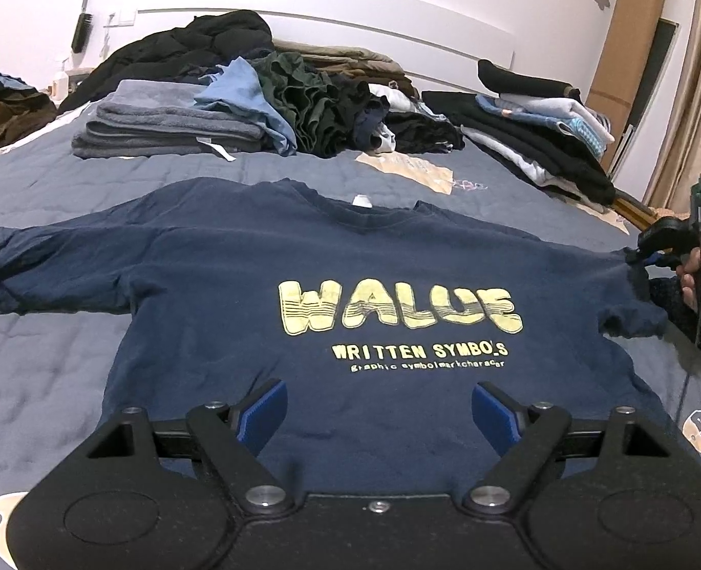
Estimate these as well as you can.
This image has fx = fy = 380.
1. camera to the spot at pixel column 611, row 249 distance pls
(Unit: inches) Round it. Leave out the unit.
24
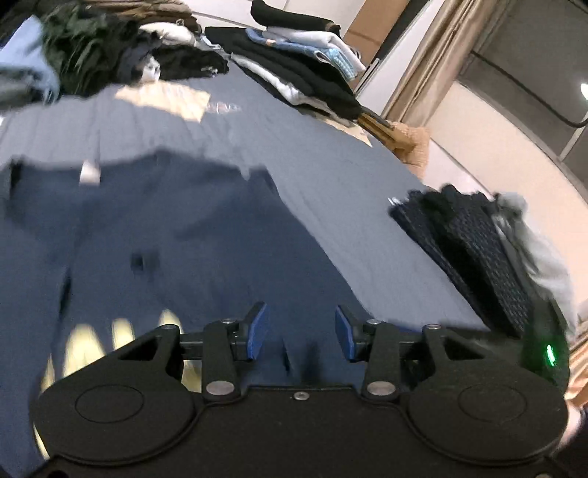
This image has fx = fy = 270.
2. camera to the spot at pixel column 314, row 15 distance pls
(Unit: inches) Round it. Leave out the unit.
51
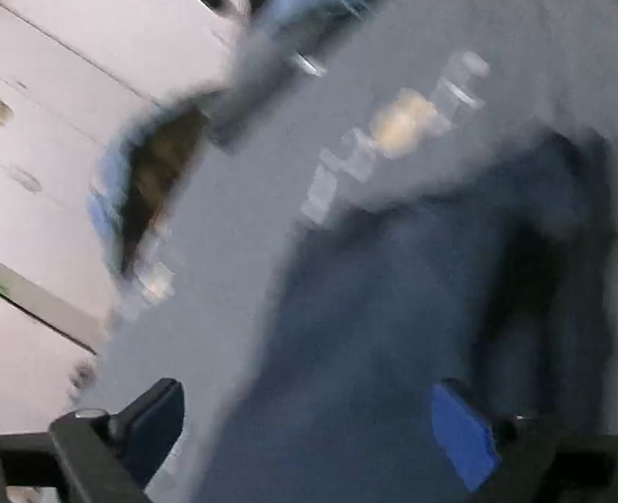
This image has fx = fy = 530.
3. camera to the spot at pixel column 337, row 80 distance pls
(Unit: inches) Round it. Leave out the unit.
25
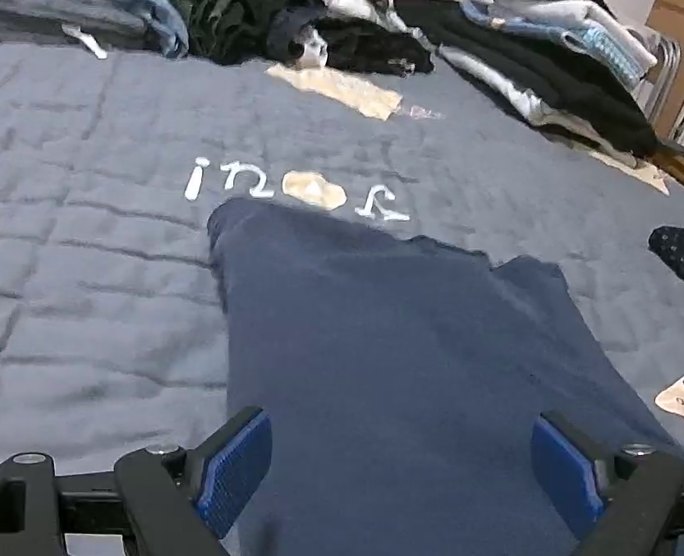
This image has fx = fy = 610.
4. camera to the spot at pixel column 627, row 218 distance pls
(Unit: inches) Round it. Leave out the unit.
28
